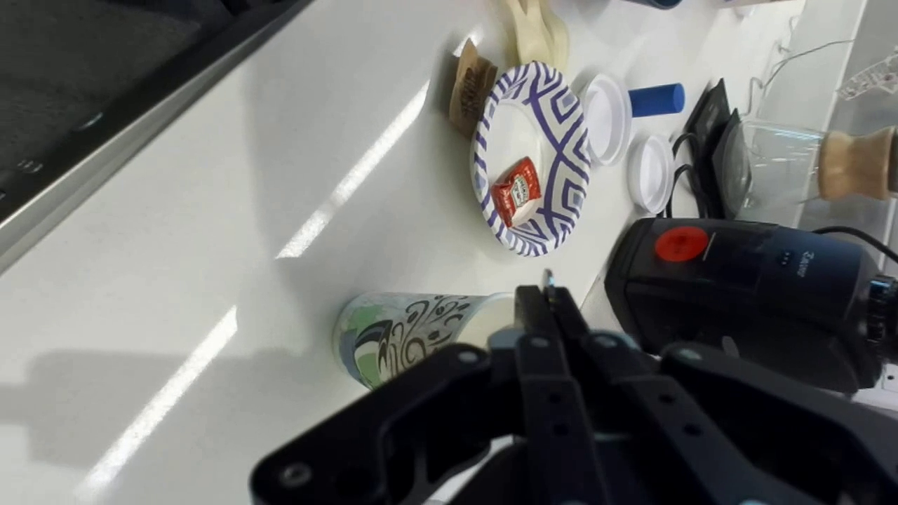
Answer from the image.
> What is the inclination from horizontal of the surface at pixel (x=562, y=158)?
Approximately 63 deg.
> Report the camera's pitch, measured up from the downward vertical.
Approximately 44 deg.
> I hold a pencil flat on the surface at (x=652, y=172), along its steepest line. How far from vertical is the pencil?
Approximately 88 deg.
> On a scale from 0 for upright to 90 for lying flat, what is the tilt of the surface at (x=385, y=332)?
Approximately 7 deg.
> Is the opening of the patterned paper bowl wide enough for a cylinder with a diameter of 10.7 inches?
No.
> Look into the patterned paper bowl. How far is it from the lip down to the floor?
Approximately 1.4 inches.
